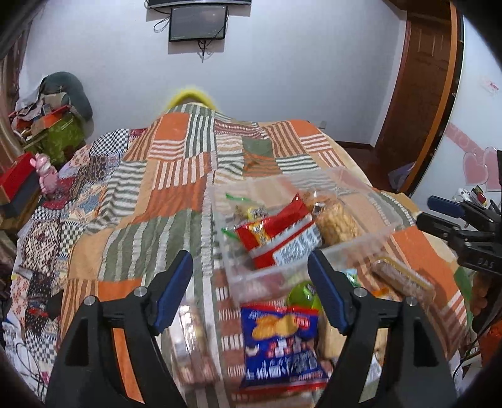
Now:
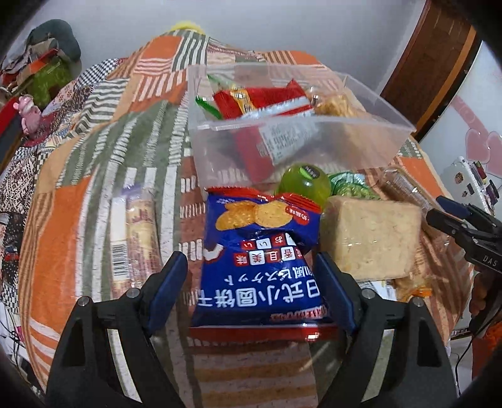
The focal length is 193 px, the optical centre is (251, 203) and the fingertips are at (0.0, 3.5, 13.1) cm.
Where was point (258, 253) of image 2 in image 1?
[280, 350]
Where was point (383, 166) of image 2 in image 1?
[376, 252]
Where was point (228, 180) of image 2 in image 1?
[254, 295]
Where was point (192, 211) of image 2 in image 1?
[228, 315]
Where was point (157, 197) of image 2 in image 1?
[198, 304]
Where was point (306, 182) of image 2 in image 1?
[307, 297]
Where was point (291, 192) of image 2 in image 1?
[297, 305]
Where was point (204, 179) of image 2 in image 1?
[236, 296]
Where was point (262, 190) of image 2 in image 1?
[277, 297]
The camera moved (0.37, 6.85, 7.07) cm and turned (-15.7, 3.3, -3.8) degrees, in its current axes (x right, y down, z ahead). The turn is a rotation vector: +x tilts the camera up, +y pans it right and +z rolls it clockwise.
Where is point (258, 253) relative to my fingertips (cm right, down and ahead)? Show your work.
Same point in image 1: (280, 350)
Lens distortion: too large to triangulate
Depth ≈ 10.2 cm
Right of the camera ≈ 0.4 cm
Down from the camera ≈ 2.8 cm
From the fingertips = (right, down, depth) − fingertips = (0.4, 2.8, 10.2) − (0.0, 3.5, 13.1) = (0.4, -0.7, -2.9) cm
Between the fingers? maybe
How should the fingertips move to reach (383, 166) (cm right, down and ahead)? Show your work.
Same point in image 1: (376, 252)
Lens distortion: too large to triangulate
Depth ≈ 22.2 cm
Right of the camera ≈ 18.5 cm
Down from the camera ≈ -5.1 cm
From the fingertips = (right, down, depth) − fingertips = (18.5, -5.1, 22.2) − (0.0, 3.5, 13.1) = (18.5, -8.6, 9.1) cm
Between the fingers? no
